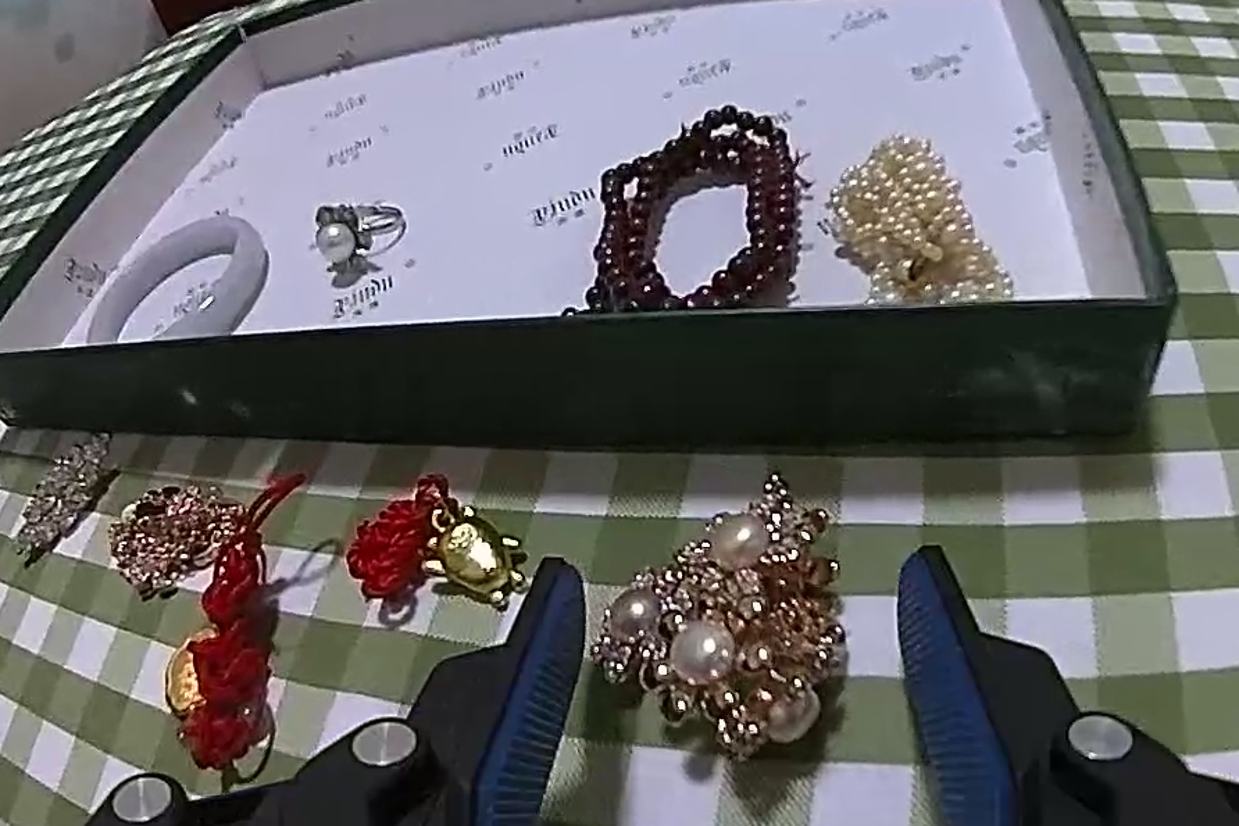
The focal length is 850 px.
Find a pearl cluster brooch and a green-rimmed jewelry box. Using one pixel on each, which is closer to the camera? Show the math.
Pearl cluster brooch: pixel (899, 215), depth ≈ 16.9 cm
Green-rimmed jewelry box: pixel (474, 96), depth ≈ 27.6 cm
Depths: 16.9 < 27.6
Answer: pearl cluster brooch
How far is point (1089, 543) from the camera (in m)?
0.132
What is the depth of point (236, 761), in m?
0.125
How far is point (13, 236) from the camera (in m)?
0.315
